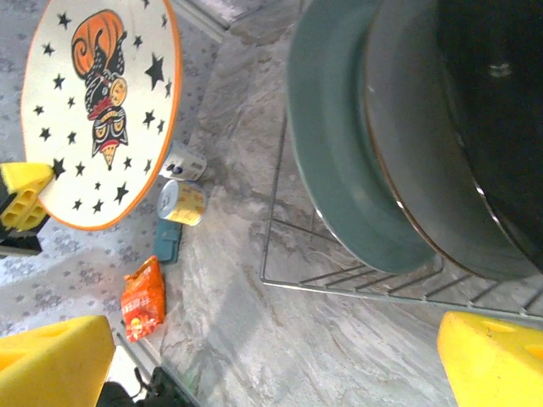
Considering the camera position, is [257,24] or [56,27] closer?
[56,27]

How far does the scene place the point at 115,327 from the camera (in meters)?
0.756

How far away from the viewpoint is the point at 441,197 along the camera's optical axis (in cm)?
17.5

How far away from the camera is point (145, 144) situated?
0.815 ft

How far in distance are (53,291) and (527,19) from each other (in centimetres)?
80.3

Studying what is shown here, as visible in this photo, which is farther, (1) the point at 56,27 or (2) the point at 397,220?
(1) the point at 56,27

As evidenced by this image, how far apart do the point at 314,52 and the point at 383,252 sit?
136mm

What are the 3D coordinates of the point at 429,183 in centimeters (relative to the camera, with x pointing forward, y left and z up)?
(17.4, -8.3, 1.1)

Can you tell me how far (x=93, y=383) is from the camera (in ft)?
0.282

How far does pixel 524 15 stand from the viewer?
0.464ft

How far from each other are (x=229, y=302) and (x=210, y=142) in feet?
1.099

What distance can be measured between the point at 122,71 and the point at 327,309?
319mm

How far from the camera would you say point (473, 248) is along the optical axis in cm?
18.4

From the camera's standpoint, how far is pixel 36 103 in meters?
0.323

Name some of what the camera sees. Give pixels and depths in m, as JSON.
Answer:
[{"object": "teal plate", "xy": [338, 153], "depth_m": 0.197}, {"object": "grey-green plate", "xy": [424, 169], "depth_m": 0.173}, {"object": "black plate", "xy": [492, 110], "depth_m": 0.141}, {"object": "orange packet", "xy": [142, 298], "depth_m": 0.634}]

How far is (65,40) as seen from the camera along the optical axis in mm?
302

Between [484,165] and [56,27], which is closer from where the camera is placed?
[484,165]

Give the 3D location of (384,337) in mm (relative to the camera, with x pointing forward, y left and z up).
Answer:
(332, -113, -134)
